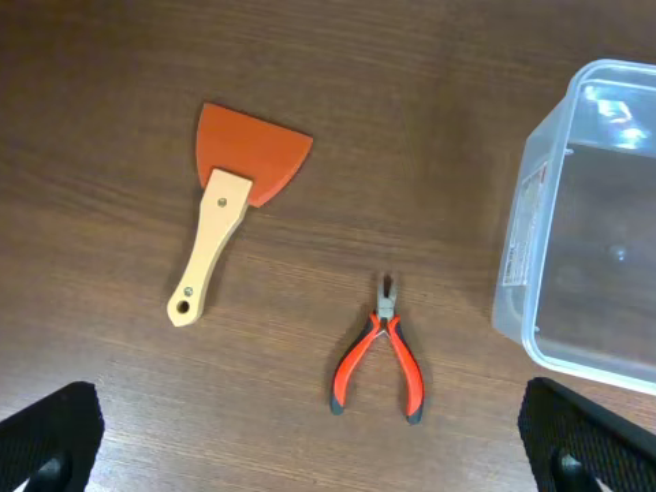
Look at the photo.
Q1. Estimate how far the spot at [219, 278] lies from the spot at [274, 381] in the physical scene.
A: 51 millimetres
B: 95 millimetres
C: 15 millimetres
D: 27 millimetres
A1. B

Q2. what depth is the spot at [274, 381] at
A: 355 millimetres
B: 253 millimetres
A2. A

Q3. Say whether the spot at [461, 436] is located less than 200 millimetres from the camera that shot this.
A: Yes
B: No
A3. B

